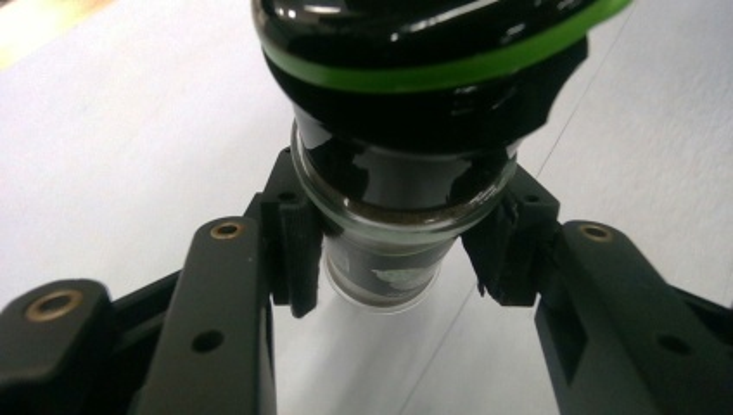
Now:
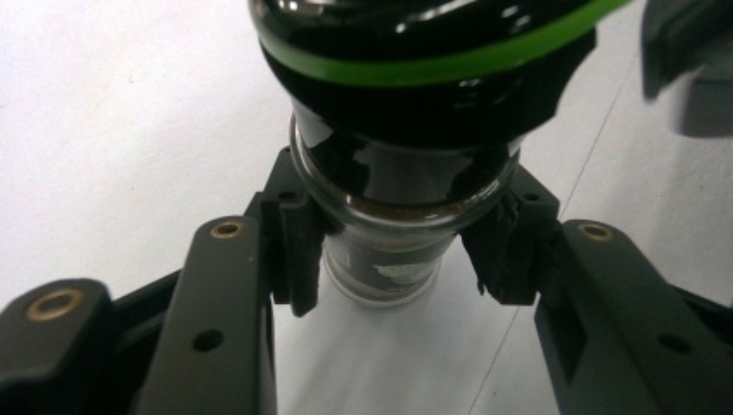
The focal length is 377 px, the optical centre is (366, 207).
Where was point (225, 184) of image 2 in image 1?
[258, 170]
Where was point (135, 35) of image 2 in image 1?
[186, 54]
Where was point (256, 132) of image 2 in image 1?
[283, 131]
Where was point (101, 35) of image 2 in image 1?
[159, 54]
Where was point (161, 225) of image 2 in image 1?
[209, 200]
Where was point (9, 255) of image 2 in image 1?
[96, 220]
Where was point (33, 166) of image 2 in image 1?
[111, 155]
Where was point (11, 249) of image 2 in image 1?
[97, 216]
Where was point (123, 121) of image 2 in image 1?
[178, 122]
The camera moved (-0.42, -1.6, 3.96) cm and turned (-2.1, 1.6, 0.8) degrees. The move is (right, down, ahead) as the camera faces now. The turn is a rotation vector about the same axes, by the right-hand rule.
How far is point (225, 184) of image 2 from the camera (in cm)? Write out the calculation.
Match in image 1: (258, 170)
Lens distortion: small
Corrected for the turn = (258, 170) rotated by (2.1, -1.6, -0.8) degrees = (245, 157)
Shift in y = 157 − 184 = -27 px
Pixels from centre = 157 − 207 = -50 px
Depth = (focal length × move down − pixels from centre × move ahead) ÷ shift = (377 × (-1.6) − (-50) × 3.96) ÷ (-27) = (-603.2 − (-198)) ÷ (-27) = -405.2 ÷ (-27) = 15.0 cm
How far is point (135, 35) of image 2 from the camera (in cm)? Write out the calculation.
Match in image 1: (186, 54)
Lens distortion: small
Corrected for the turn = (186, 54) rotated by (2.1, -1.6, -0.8) degrees = (168, 38)
Shift in x = 168 − 135 = 33 px
Pixels from centre = 168 − 366 = -198 px
Depth = (focal length × move right − pixels from centre × move ahead) ÷ shift = (377 × (-0.42) − (-198) × 3.96) ÷ 33 = (-158.34 − (-784.08)) ÷ 33 = 625.74 ÷ 33 = 19.0 cm
